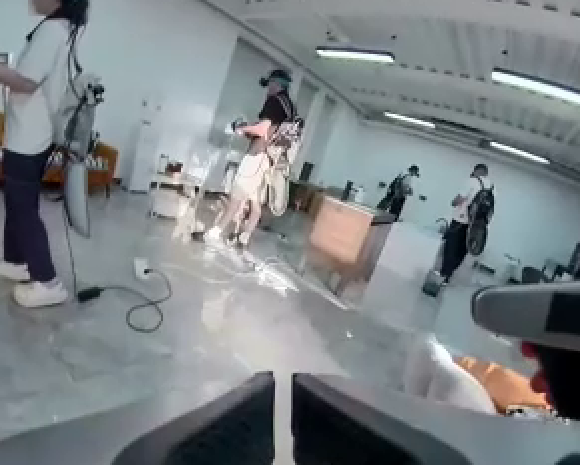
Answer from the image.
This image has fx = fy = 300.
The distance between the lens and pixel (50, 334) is 3.7 ft.
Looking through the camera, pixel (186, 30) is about 11.9 ft away.
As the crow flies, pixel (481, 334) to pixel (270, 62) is 17.5 ft.
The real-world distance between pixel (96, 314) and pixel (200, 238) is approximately 5.2 ft.
